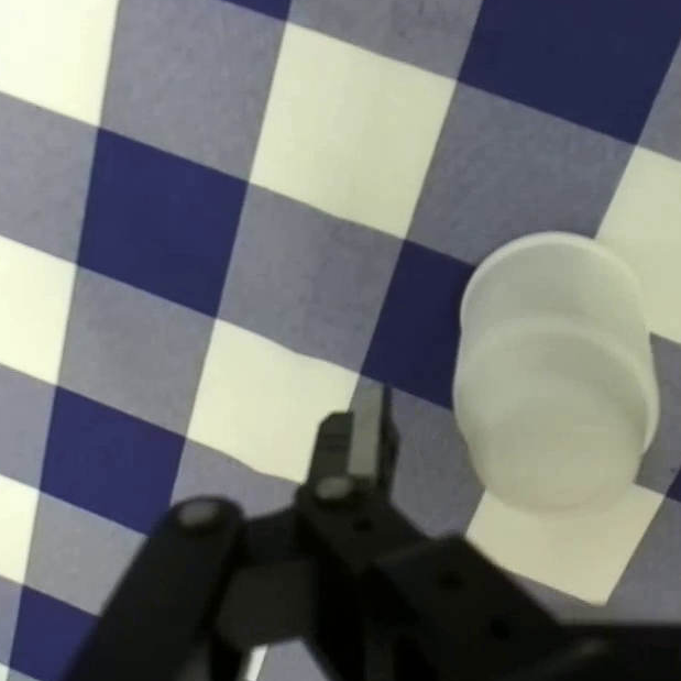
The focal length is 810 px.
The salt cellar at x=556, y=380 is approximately 37 mm in width.
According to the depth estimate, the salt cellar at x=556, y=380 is 139 mm from the camera.
